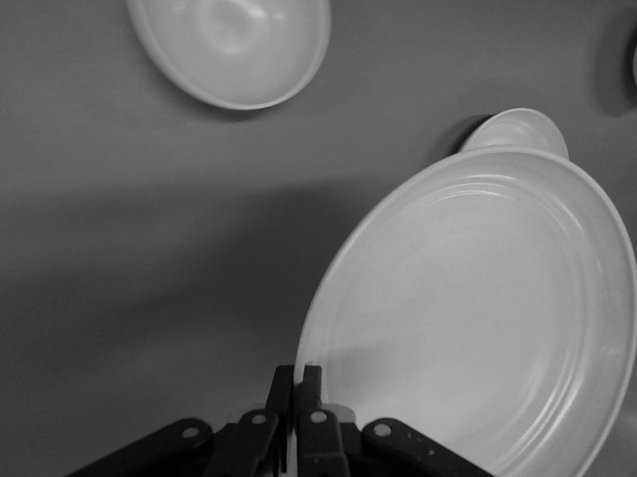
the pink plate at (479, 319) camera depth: 20.0 cm
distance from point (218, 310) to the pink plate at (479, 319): 24.7 cm
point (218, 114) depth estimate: 32.9 cm
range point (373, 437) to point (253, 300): 28.5 cm
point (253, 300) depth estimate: 38.0 cm
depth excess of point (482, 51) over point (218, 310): 5.6 cm
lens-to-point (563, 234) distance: 20.0 cm
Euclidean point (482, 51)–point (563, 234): 30.9 cm
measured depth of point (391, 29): 37.4 cm
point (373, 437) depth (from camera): 10.6 cm
